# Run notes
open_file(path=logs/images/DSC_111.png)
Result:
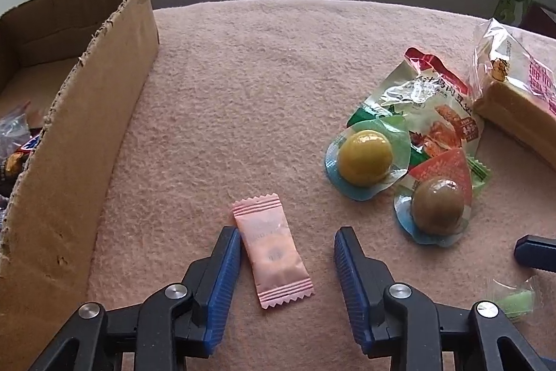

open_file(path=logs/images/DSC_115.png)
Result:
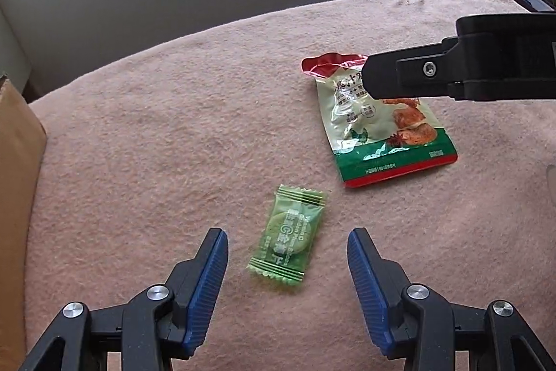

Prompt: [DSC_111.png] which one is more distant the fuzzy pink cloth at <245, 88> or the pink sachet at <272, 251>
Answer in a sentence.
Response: Of the fuzzy pink cloth at <245, 88> and the pink sachet at <272, 251>, the one with the larger depth is the fuzzy pink cloth.

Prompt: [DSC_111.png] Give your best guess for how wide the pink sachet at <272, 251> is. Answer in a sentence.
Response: The true width of the pink sachet at <272, 251> is 0.020 meters.

